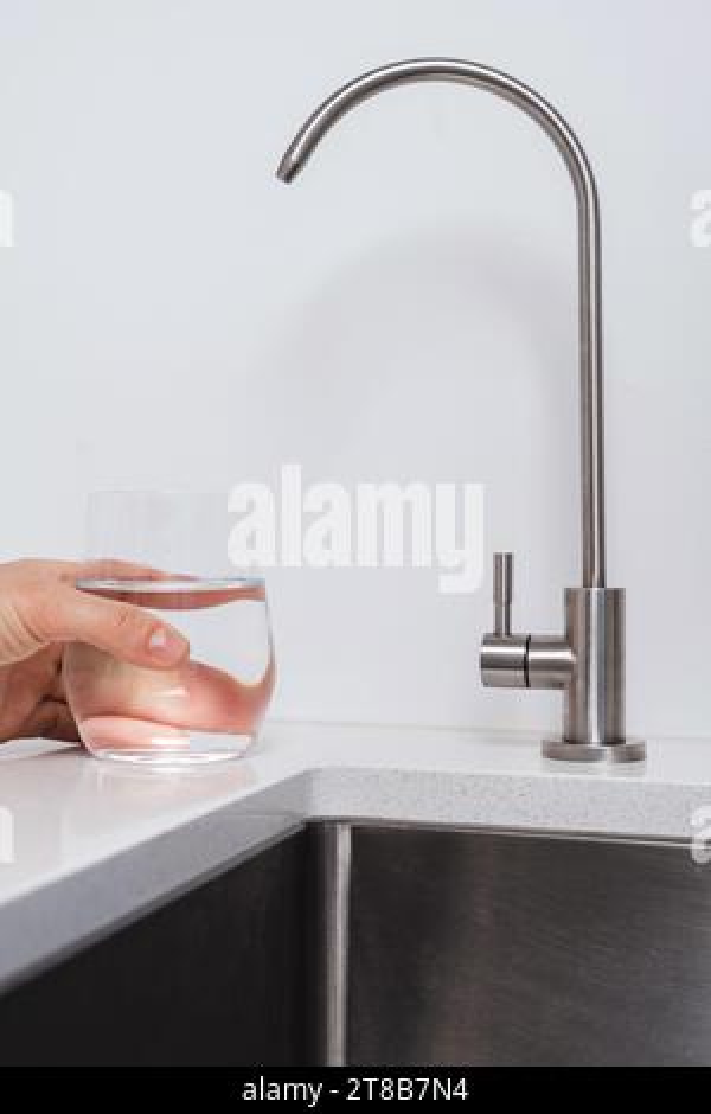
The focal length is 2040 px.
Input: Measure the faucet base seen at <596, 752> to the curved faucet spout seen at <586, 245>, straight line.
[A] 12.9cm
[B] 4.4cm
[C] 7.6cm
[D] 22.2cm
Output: [D] 22.2cm
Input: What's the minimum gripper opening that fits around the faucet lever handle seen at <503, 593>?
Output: 0.8cm
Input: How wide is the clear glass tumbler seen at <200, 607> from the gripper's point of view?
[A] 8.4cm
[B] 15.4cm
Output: [A] 8.4cm
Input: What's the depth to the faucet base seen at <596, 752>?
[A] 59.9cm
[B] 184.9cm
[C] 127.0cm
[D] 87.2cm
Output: [D] 87.2cm
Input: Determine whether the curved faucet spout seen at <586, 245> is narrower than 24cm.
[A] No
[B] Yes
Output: [B] Yes
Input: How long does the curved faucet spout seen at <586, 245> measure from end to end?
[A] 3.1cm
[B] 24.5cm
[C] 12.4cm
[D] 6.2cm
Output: [B] 24.5cm
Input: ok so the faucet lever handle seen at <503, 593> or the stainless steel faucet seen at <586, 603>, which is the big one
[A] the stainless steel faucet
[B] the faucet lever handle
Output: [A] the stainless steel faucet
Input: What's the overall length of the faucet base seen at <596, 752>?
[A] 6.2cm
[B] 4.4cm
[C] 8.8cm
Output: [B] 4.4cm
